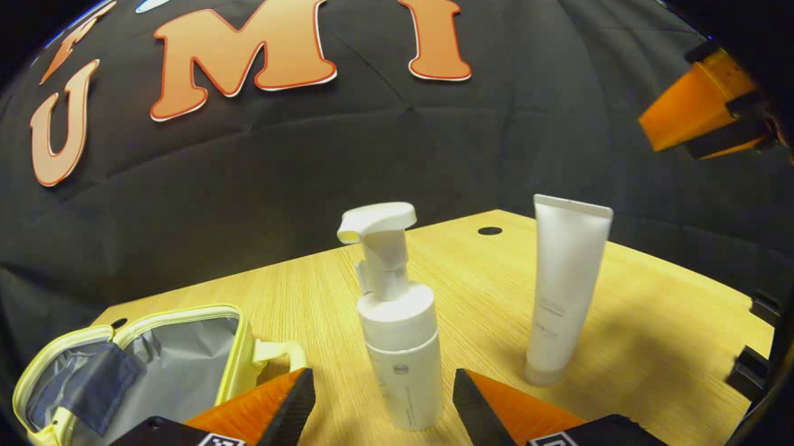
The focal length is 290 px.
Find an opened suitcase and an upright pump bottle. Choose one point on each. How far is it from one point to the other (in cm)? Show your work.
Opened suitcase: at (168, 370), depth: about 27.6 cm
Upright pump bottle: at (396, 335), depth: about 13.3 cm
Difference in the image plane: about 31.7 cm
Depth difference = 27.6 - 13.3 = 14.3 cm
Straight-line distance = sqrt(difference in the image plane^2 + depth difference^2) = sqrt(31.7^2 + 14.3^2) = 34.8 cm
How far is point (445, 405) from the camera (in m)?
0.20
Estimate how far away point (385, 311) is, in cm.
13.3
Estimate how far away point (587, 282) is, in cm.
14.9
